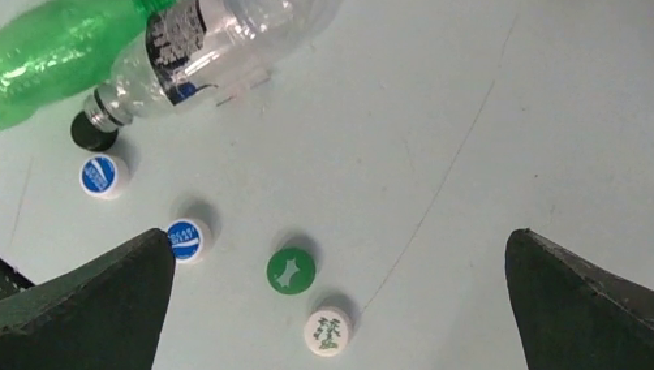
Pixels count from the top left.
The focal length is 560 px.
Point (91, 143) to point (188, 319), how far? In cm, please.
Approx. 13.7 centimeters

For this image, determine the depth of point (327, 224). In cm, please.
Approx. 36.8 centimeters

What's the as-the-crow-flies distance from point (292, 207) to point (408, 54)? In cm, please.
Approx. 12.8 centimeters

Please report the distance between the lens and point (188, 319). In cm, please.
Approx. 37.7 centimeters

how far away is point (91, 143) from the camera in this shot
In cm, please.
Approx. 38.8 centimeters

